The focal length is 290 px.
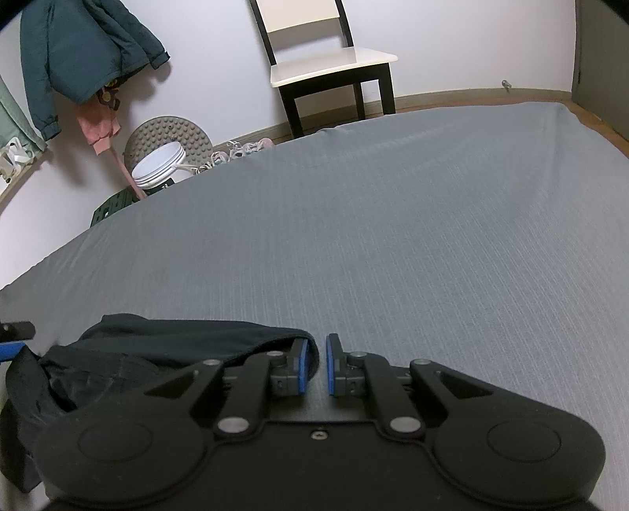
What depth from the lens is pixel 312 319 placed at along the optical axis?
0.17m

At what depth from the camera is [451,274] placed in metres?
0.16

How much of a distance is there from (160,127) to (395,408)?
4.838 ft

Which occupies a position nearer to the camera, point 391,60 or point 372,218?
point 372,218

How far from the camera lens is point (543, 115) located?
26.3cm

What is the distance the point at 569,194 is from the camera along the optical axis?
17.9cm

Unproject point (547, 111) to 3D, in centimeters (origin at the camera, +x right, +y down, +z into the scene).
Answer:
(31.0, -22.1, 26.8)

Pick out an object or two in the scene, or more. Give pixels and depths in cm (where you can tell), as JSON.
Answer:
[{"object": "chair", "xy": [330, 63], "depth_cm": 80.5}, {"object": "teal puffy jacket", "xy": [78, 46]}, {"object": "crumpled dark navy garment", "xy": [157, 350], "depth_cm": 14.2}, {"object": "pink cloth", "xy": [98, 126], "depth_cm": 79.3}, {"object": "white tub", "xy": [159, 166], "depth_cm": 94.2}]

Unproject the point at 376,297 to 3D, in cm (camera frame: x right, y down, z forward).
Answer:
(3.2, 1.4, 16.7)

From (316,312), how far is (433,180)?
0.14 meters

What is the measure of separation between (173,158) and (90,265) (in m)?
0.87

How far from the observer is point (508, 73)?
47.40 inches

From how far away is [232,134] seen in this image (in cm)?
128.7

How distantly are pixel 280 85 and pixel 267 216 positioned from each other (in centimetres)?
72.5

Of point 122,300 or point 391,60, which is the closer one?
point 122,300

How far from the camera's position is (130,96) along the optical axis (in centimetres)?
95.9

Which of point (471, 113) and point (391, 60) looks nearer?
point (471, 113)

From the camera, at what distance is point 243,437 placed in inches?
2.03
